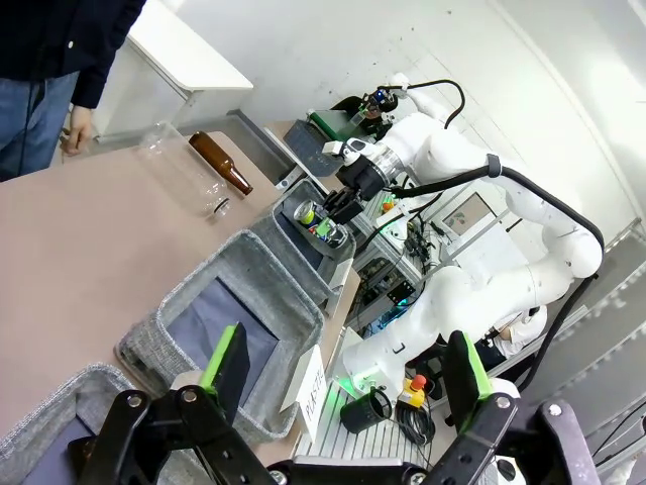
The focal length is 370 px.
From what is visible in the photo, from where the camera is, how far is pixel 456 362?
5.26 inches

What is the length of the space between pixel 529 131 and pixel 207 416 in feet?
11.829

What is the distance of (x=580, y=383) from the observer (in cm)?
268.8

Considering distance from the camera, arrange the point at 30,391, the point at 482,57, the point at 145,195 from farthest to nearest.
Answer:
the point at 482,57
the point at 145,195
the point at 30,391

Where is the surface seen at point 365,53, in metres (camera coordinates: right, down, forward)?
(0.390, -1.769, 2.996)

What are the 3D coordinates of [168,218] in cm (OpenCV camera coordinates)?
(-28.8, -5.4, 64.0)

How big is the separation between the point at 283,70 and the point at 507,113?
213.9 centimetres

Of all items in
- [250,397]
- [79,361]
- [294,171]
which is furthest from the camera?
[294,171]

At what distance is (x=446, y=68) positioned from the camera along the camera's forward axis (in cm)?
288.7

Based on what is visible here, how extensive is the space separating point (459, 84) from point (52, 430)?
11.369 feet

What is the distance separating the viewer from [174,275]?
569 millimetres

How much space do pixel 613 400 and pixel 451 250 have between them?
7.555ft

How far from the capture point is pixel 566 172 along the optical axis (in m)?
2.959

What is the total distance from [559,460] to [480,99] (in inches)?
135.84

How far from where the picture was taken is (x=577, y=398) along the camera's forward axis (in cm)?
262.3

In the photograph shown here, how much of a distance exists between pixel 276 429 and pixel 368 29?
333.8 centimetres

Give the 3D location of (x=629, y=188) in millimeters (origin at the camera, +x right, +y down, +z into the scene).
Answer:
(3178, -617, 2809)

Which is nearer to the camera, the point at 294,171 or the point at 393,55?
the point at 294,171

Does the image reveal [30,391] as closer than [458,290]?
Yes

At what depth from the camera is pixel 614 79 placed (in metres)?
2.382

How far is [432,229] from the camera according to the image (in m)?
2.644

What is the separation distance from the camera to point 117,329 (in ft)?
1.417

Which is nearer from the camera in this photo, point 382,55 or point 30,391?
point 30,391
